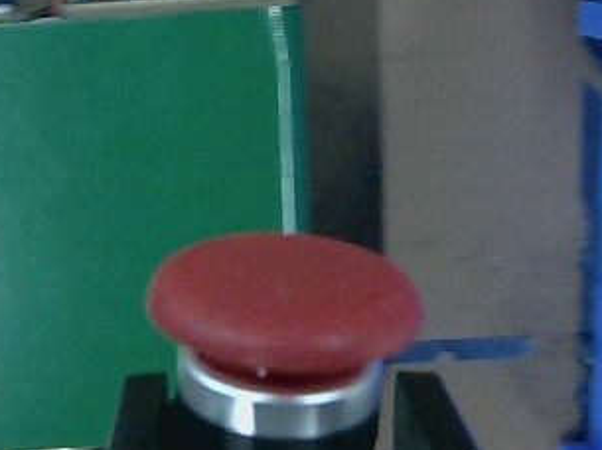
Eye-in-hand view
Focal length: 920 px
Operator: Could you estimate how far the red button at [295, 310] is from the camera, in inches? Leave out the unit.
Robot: 5.2
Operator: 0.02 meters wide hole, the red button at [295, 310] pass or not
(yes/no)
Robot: No
